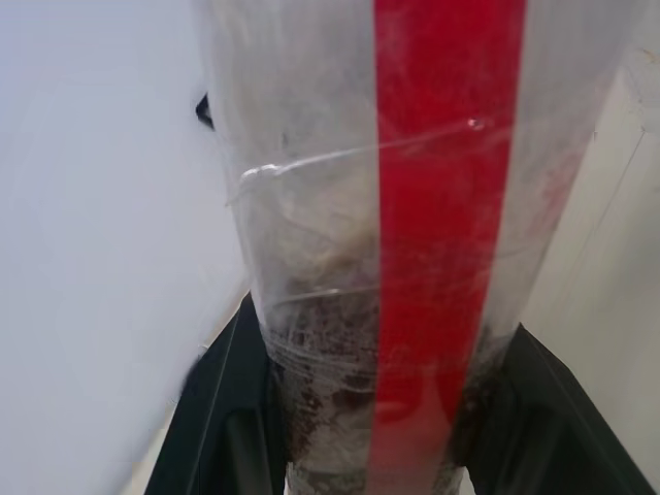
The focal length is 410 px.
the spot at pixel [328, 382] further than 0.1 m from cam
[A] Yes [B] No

B

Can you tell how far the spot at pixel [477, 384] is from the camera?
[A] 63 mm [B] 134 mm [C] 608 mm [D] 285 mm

A

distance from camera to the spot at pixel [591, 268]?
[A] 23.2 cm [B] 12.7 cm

A

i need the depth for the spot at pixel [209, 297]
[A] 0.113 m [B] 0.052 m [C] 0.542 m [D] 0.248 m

C

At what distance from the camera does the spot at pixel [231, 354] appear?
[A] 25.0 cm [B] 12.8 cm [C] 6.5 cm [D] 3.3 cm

C

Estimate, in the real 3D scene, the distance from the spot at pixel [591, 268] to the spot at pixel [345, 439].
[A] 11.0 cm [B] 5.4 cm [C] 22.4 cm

C

